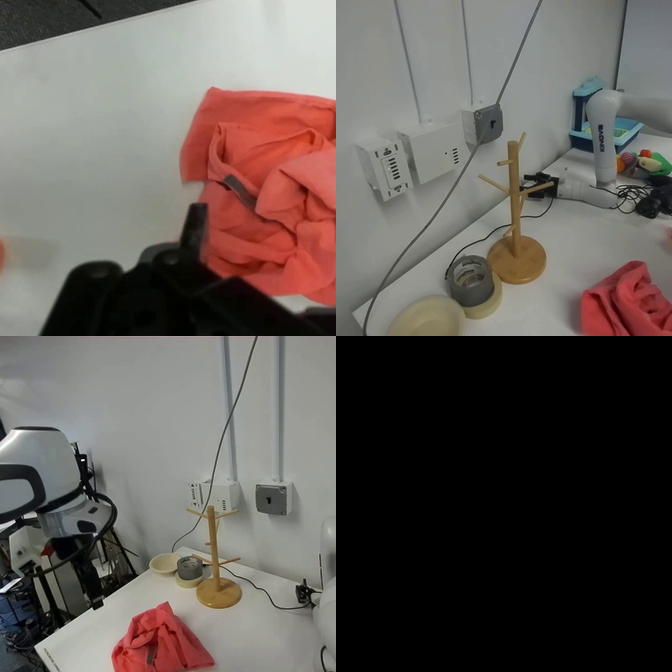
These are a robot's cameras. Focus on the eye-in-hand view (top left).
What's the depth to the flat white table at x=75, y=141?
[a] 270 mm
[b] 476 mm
[b] 476 mm
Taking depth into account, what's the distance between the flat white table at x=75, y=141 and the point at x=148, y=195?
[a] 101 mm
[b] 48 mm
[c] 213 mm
[a] 101 mm
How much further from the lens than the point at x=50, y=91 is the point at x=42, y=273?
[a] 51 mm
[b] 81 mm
[b] 81 mm
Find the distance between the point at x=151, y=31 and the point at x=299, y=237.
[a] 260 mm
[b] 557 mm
[a] 260 mm
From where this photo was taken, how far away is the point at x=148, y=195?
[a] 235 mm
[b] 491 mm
[b] 491 mm
